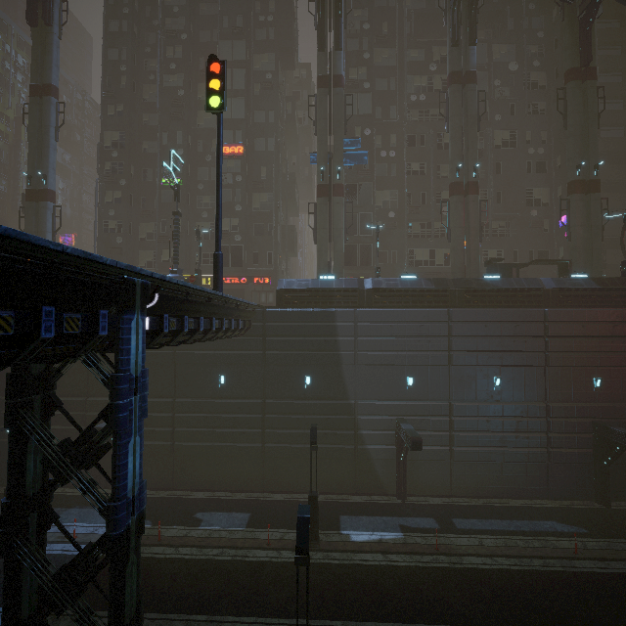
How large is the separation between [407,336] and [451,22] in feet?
84.2

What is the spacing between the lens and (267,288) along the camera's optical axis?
32.5m

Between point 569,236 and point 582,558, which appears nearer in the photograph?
point 582,558

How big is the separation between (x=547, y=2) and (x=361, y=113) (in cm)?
2262

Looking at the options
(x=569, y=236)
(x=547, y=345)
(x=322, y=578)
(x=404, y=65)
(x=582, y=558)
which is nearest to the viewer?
(x=322, y=578)

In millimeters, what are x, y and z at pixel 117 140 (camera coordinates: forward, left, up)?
(32000, 19950, 17650)

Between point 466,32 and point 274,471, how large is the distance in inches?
1436

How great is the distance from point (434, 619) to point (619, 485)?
16.6 m

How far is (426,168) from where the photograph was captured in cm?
3181

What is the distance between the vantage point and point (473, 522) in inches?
680

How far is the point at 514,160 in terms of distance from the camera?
31484mm

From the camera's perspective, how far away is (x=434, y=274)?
31016mm

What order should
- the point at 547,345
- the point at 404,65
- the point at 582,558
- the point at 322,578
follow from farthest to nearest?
1. the point at 404,65
2. the point at 547,345
3. the point at 582,558
4. the point at 322,578

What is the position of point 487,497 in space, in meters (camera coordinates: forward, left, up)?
(19.81, -11.05, -11.67)

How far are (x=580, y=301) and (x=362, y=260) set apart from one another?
16682 millimetres

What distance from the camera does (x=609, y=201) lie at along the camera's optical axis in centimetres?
3300

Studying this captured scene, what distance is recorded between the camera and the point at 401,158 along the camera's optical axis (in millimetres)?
31969

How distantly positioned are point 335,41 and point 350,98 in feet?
19.9

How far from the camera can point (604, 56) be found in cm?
3359

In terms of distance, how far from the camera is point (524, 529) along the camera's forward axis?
16.7 meters

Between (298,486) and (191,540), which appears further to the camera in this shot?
(298,486)

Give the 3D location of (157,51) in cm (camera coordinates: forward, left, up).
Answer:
(3136, 1553, 2621)

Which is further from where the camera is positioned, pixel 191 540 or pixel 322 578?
pixel 191 540
